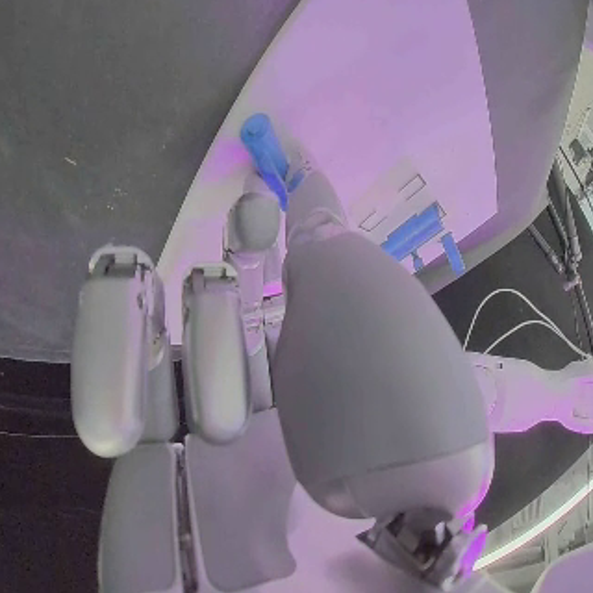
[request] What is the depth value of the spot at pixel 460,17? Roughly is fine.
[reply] approx. 7 centimeters
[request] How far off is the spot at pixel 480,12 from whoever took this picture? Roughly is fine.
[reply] approx. 7 centimeters
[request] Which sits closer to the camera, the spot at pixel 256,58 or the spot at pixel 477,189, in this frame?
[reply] the spot at pixel 256,58
